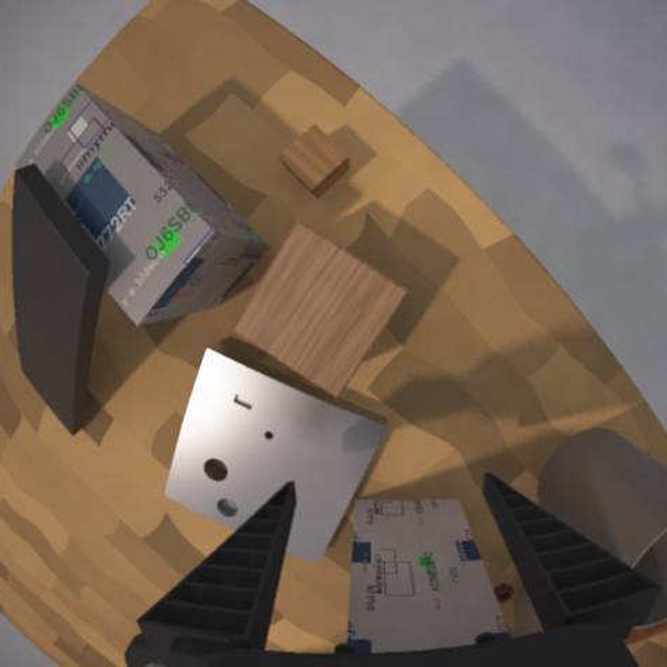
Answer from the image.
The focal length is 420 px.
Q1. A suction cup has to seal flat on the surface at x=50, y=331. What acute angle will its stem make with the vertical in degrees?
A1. 32

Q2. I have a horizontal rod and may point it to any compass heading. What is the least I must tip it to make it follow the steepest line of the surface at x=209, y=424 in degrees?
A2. 0

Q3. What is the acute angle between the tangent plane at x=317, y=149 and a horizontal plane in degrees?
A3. 0

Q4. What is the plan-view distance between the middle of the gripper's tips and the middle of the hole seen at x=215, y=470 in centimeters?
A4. 10

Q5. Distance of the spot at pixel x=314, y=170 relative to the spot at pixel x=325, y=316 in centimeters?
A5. 7

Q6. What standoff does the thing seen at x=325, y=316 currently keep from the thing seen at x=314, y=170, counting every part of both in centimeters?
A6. 2

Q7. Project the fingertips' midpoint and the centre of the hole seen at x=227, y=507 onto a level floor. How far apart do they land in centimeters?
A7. 10

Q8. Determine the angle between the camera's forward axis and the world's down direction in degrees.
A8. 9

